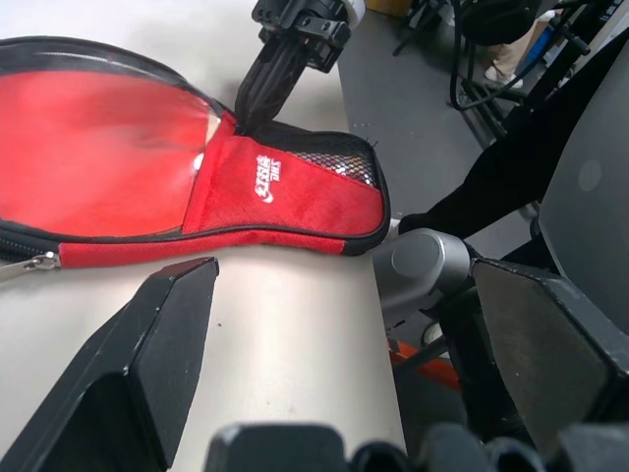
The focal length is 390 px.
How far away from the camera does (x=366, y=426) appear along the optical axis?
0.191 m

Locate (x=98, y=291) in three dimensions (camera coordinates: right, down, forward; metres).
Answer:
(-0.103, 0.025, 0.184)

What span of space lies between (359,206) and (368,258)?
3.6 cm

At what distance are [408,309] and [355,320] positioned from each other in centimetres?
23.2

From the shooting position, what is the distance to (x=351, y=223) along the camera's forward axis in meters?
0.250

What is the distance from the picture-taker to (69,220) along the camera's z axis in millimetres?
185

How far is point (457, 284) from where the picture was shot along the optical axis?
0.392 m

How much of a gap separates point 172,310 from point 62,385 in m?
0.020

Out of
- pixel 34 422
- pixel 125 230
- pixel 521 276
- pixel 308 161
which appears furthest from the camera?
pixel 308 161

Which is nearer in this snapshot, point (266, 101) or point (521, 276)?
point (521, 276)

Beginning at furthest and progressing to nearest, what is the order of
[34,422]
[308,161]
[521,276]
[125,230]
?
[308,161]
[125,230]
[521,276]
[34,422]

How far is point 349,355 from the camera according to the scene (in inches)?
8.32

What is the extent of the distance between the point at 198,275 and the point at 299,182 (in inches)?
6.84

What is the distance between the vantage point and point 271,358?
0.197 m

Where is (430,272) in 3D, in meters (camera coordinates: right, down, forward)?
(0.115, 0.033, 0.381)

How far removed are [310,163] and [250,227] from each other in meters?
0.079

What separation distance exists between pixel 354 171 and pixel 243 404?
17.7 cm

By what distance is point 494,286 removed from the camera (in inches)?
3.69

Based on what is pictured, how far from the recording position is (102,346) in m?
0.062

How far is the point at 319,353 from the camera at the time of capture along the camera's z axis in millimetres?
206

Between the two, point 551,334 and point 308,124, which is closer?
point 551,334

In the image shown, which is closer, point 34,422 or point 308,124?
point 34,422

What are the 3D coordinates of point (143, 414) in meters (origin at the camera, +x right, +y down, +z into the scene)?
(-0.027, 0.028, 0.062)
